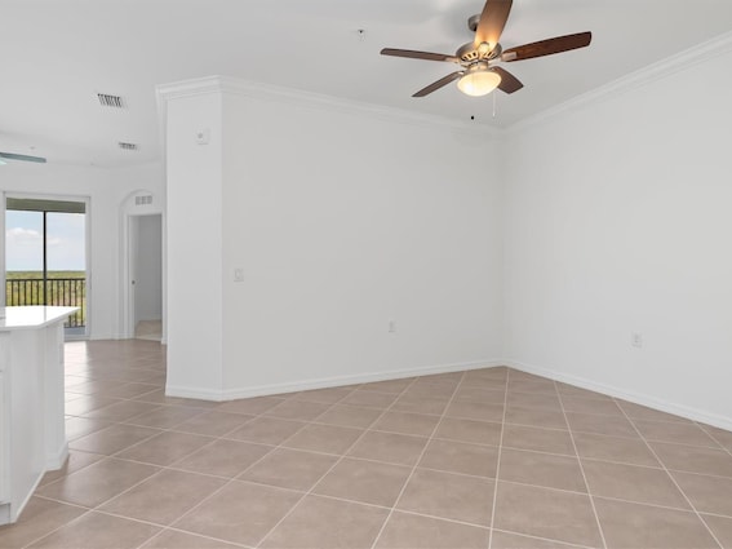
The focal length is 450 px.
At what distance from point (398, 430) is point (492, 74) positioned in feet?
8.17

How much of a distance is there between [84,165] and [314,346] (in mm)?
5458

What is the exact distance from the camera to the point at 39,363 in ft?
7.77

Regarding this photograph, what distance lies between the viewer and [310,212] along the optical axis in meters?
4.26

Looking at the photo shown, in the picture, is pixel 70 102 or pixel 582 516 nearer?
pixel 582 516

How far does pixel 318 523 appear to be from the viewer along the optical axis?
2.03 m

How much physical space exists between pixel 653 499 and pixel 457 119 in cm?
386

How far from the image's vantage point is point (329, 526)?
6.59 ft

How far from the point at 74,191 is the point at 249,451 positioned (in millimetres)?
6303

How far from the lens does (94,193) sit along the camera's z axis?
23.9ft

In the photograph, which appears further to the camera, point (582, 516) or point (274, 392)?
point (274, 392)

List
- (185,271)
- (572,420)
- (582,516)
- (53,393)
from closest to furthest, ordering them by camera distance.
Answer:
1. (582,516)
2. (53,393)
3. (572,420)
4. (185,271)

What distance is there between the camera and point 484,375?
187 inches

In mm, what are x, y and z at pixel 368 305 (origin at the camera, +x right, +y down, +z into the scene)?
(30, 315, 4517)

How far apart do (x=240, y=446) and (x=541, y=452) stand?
192 cm

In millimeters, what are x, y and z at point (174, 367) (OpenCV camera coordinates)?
(-1717, 838, 4062)

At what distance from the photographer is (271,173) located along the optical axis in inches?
162

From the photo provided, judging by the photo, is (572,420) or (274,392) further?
(274,392)

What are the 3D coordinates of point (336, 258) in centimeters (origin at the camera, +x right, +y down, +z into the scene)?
(-29, -15, 437)

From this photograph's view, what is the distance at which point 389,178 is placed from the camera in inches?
181

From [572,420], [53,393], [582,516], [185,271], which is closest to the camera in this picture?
[582,516]

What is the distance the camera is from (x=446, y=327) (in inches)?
192

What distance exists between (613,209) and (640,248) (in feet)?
1.46
